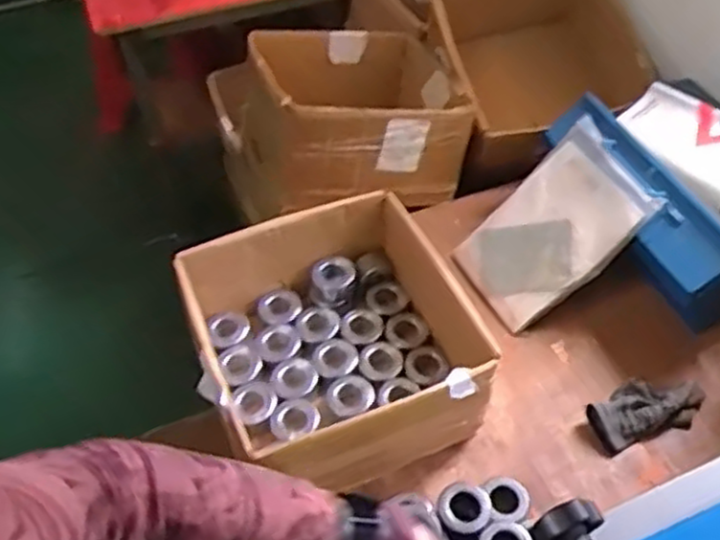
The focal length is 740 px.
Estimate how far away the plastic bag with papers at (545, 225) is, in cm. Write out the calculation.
Endpoints: (620, 164), (487, 303)
Physical size ≈ 28.3 cm
Size in pixels = sqrt((620 - 487)^2 + (303 - 164)^2) = 192 px
Depth = focal length * physical size / size in pixels = 740 * 28.3 / 192 = 109.1 cm
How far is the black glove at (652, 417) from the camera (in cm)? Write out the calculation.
Endpoints: (592, 428), (702, 389)
Physical size ≈ 15.6 cm
Size in pixels = sqrt((702 - 592)^2 + (428 - 389)^2) = 117 px
Depth = focal length * physical size / size in pixels = 740 * 15.6 / 117 = 98.7 cm
